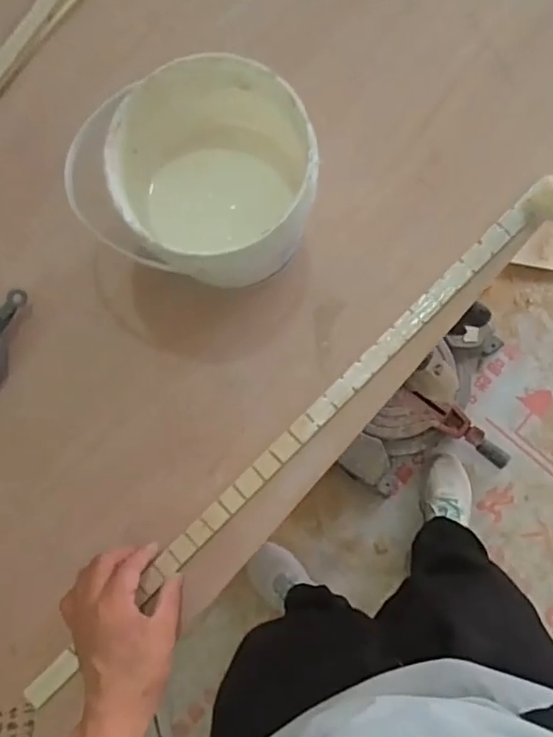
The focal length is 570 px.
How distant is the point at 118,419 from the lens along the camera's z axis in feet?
1.83

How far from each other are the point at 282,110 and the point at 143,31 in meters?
0.25

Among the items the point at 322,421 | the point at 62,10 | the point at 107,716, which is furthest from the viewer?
the point at 62,10

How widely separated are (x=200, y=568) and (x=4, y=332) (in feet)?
0.97

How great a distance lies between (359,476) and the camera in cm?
121.9

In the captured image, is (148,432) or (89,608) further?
(148,432)

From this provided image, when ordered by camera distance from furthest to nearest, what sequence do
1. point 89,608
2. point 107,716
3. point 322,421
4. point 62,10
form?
point 62,10, point 322,421, point 89,608, point 107,716

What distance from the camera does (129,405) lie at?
0.56m

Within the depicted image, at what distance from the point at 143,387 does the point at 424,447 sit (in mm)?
830

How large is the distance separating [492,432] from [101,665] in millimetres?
1006

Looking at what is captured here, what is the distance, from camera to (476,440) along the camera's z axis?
120.1cm

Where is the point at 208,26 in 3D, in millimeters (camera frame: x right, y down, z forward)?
(-71, -357, 597)

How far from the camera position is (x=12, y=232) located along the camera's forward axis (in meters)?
0.59

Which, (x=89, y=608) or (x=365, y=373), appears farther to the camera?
(x=365, y=373)

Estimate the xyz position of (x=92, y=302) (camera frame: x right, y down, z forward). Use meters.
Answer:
(-0.184, -0.066, 0.571)

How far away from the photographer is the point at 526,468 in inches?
48.32

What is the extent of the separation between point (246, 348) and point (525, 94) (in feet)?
1.23

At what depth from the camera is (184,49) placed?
0.60 m

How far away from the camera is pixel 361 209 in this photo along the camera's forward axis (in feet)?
1.85

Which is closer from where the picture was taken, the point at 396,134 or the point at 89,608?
the point at 89,608

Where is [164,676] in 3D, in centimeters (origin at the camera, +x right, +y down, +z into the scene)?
(-9.0, 24.8, 46.2)

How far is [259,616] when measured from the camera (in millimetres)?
1229

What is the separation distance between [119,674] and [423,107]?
0.58 metres
